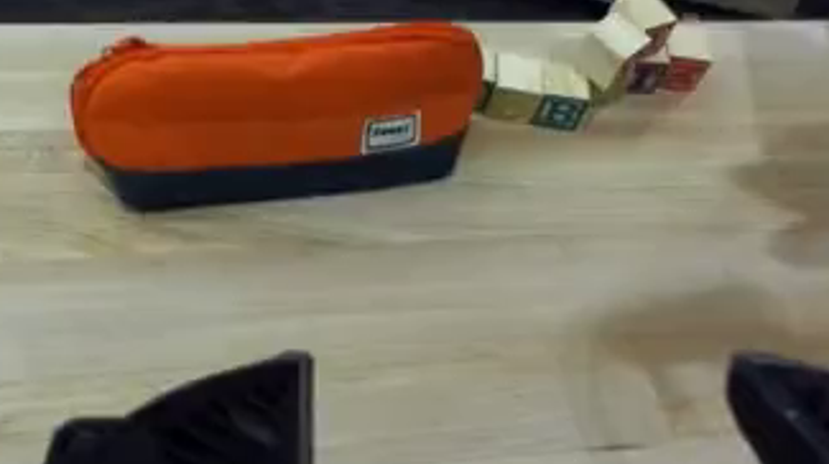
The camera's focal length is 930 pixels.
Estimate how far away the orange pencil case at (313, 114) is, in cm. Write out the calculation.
Real size ≈ 23.1 cm
Opposite edges: (73, 128), (475, 106)
Size in pixels = sqrt((475 - 73)^2 + (128 - 106)^2) = 403 px
Depth = focal length * real size / size in pixels = 930 * 23.1 / 403 = 53.3 cm
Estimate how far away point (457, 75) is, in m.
0.53
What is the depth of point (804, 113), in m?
0.65
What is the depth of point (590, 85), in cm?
59.5
